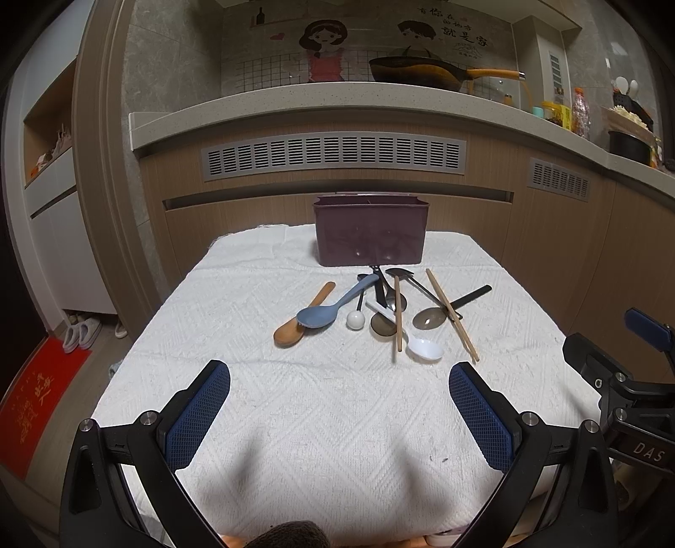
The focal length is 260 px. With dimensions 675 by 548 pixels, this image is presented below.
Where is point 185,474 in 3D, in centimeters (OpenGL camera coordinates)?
(-12.5, -15.4, -14.2)

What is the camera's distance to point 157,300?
23.64 inches

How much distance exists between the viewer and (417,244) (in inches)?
16.62

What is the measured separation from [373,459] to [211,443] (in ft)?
0.444

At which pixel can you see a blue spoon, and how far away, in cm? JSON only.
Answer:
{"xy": [332, 310], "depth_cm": 32.6}

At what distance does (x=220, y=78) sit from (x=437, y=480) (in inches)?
54.16

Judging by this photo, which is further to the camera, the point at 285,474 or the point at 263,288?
the point at 263,288

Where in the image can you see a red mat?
[38,404]

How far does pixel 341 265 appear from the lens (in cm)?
43.8

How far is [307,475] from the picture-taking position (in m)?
0.156

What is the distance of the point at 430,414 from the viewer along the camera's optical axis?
0.651ft

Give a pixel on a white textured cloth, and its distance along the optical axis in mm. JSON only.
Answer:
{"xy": [320, 404], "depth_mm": 214}

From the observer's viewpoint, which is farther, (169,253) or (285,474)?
(169,253)

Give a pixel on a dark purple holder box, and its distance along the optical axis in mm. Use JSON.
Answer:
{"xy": [370, 229], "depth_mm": 405}

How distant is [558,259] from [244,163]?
0.916 m

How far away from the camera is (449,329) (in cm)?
29.5

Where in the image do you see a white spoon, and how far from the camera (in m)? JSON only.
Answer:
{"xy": [415, 343], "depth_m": 0.270}

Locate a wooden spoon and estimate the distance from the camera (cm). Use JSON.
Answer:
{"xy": [287, 333], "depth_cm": 28.7}

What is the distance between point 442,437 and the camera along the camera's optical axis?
0.177m

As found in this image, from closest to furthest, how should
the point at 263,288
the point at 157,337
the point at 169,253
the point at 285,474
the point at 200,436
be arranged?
the point at 200,436 < the point at 285,474 < the point at 157,337 < the point at 263,288 < the point at 169,253

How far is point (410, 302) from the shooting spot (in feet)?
1.130

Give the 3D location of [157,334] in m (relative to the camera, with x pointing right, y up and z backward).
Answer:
(-0.247, -0.067, -0.288)

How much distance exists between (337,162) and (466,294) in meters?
0.364
